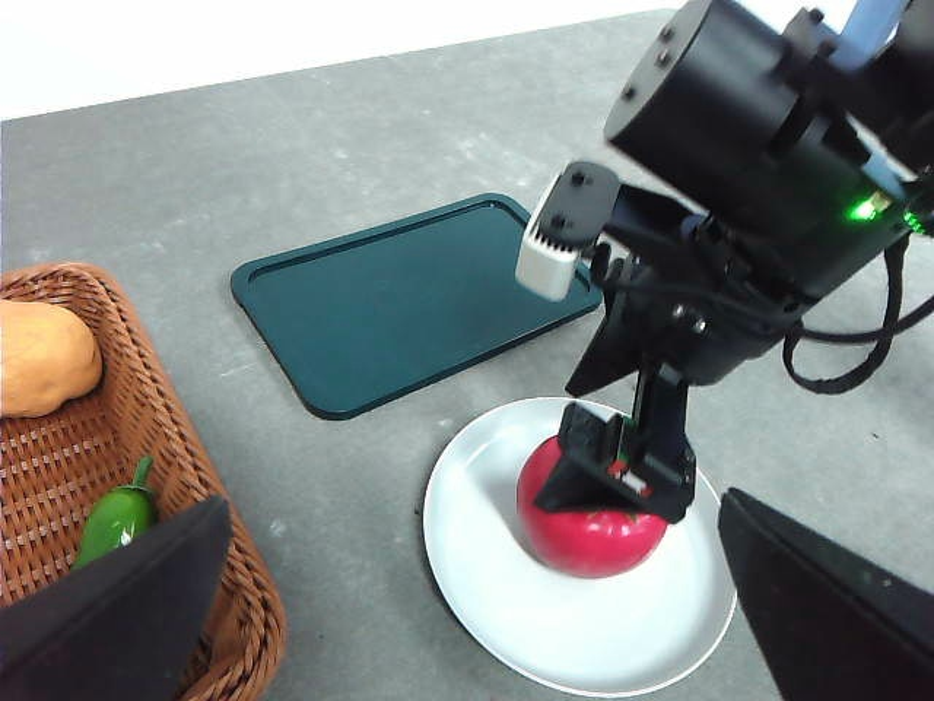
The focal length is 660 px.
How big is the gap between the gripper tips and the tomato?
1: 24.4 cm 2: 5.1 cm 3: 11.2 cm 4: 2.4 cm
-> 1
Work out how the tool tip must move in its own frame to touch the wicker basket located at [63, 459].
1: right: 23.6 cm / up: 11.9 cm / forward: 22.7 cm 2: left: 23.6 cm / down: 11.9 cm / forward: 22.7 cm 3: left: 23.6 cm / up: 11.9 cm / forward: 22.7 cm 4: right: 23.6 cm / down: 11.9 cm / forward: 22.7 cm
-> 2
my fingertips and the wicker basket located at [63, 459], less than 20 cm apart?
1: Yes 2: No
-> 2
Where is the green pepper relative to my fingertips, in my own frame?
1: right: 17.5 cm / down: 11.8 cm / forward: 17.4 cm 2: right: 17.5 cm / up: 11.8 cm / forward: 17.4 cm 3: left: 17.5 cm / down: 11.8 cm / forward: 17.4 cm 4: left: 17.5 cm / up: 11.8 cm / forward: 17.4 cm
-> 3
